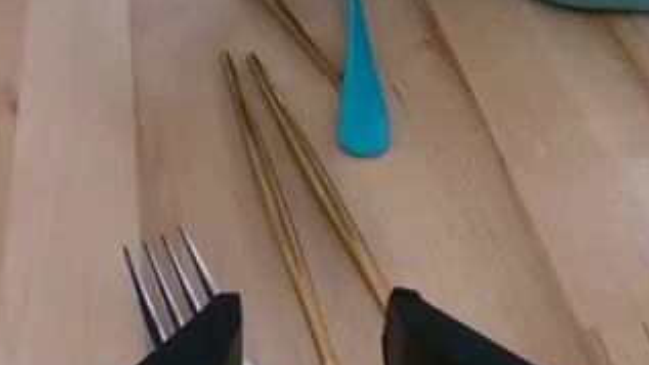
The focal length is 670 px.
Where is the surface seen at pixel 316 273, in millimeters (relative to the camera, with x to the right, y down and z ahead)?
(-3, 31, 222)

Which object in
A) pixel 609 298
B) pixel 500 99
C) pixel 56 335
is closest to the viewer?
pixel 56 335

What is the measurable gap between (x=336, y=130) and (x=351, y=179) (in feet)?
0.079

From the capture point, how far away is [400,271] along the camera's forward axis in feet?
0.743

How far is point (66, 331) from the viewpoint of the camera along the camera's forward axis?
199mm

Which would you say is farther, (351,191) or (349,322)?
(351,191)

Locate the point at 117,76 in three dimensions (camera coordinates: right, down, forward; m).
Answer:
(-0.086, -0.043, 0.269)

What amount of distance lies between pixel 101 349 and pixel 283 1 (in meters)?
0.182

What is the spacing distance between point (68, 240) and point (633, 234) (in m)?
0.198

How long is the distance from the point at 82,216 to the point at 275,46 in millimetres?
114

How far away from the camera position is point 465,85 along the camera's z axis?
285 mm

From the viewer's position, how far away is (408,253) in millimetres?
231

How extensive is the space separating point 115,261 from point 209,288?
0.109 ft

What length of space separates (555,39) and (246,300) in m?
0.190

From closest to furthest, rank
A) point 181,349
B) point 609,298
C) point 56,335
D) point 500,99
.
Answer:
point 181,349, point 56,335, point 609,298, point 500,99

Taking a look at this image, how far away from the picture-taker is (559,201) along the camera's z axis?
0.828 ft

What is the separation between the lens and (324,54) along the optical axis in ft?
0.948

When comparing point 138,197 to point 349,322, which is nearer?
point 349,322

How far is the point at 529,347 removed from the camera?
214 millimetres

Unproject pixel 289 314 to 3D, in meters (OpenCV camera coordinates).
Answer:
(-0.012, 0.042, 0.211)

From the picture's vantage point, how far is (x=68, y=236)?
0.720 feet

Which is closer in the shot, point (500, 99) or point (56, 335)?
point (56, 335)

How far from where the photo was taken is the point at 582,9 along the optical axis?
1.064 feet
